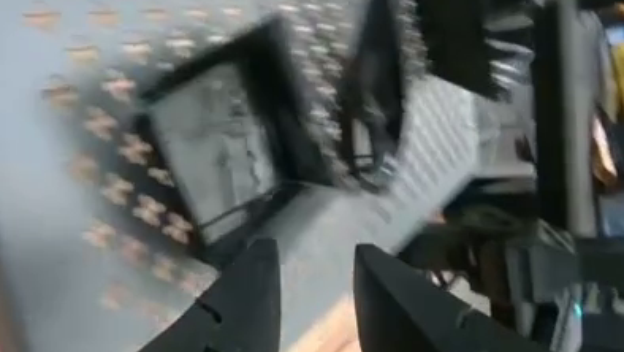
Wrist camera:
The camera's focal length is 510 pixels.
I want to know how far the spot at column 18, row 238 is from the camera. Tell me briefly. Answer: It's about 101mm away.
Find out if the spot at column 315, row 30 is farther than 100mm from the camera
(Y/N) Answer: Y.
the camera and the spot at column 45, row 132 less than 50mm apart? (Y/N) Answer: N.
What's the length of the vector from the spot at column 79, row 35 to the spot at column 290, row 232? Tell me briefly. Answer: Around 99mm, point to point.
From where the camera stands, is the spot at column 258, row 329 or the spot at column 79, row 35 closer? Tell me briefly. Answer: The spot at column 258, row 329 is in front.
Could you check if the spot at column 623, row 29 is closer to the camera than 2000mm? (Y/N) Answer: Y.
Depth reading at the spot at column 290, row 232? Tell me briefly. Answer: Maybe 185mm.
